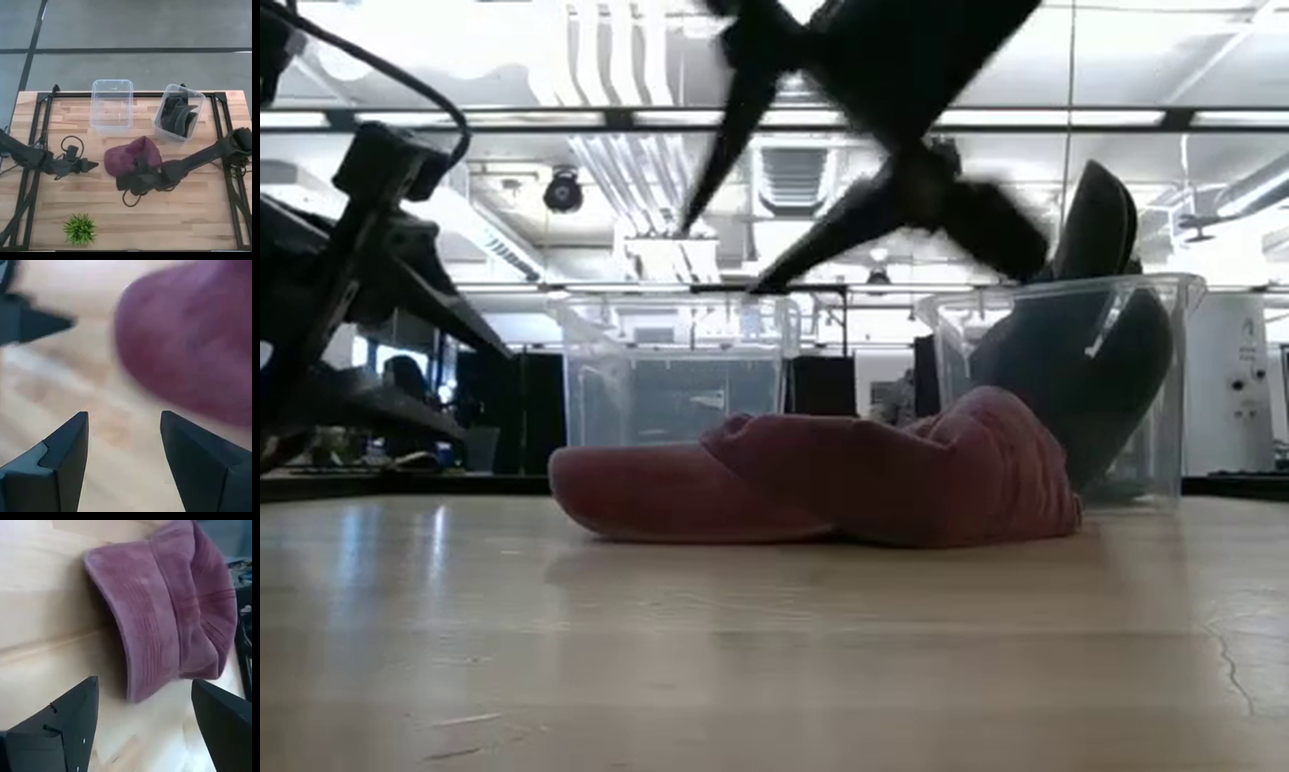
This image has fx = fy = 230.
Guess how far the hat at (x=227, y=337) is from the lens. Roughly is fine. 19 cm
sideways move needed to align with the hat at (x=227, y=337)? Roughly is fine. right 9 cm
how far is the hat at (x=227, y=337) off the gripper line vertically in the hand cam
Roughly is fine. up 3 cm
